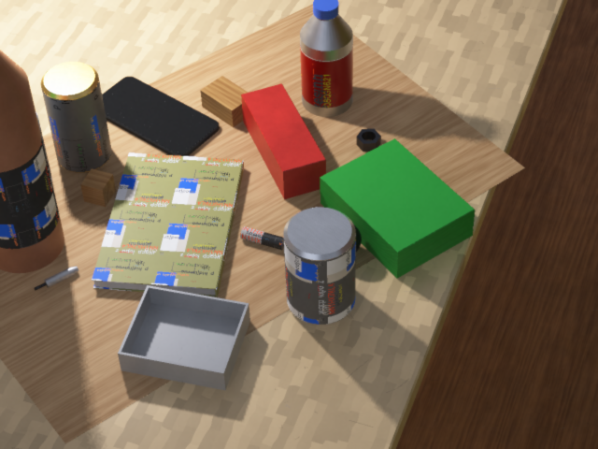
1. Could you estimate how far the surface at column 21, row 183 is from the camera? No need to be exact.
5 ft.
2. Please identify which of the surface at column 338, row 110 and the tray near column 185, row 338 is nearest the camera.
The tray near column 185, row 338.
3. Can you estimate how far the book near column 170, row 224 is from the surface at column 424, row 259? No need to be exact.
1 ft.
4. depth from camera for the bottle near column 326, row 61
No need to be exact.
5 ft.
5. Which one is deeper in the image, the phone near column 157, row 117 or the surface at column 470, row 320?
The surface at column 470, row 320.
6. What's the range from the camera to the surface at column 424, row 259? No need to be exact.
5 ft.
